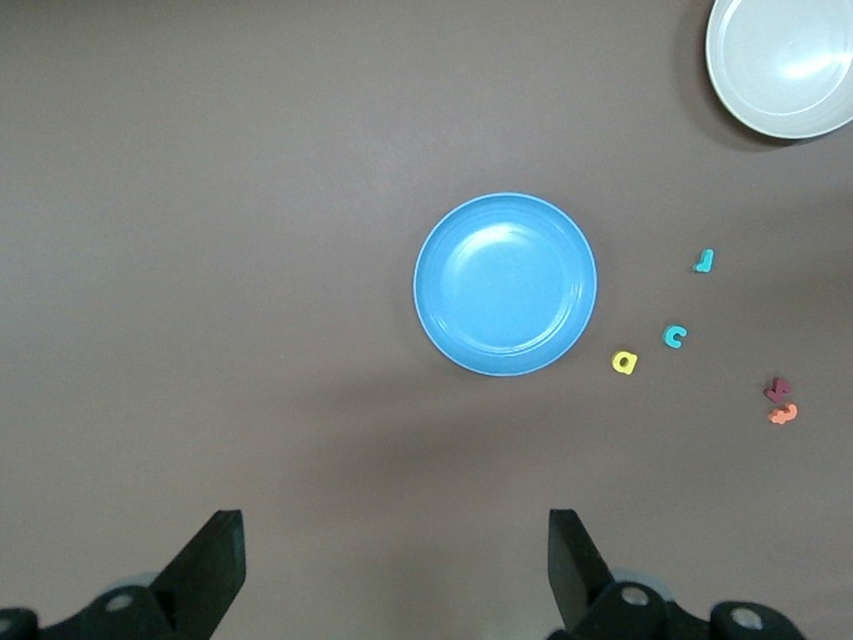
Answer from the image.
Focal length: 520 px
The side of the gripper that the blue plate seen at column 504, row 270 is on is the right.
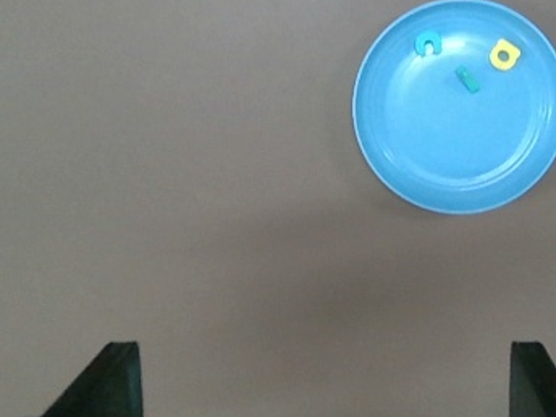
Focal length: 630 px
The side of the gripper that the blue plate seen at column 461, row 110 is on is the right.
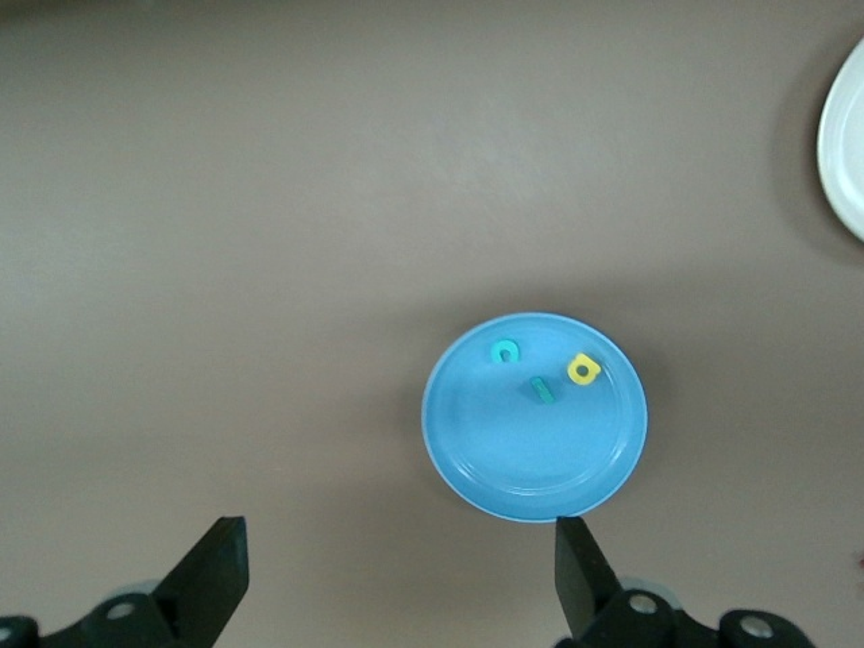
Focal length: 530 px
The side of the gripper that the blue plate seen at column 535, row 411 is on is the right.
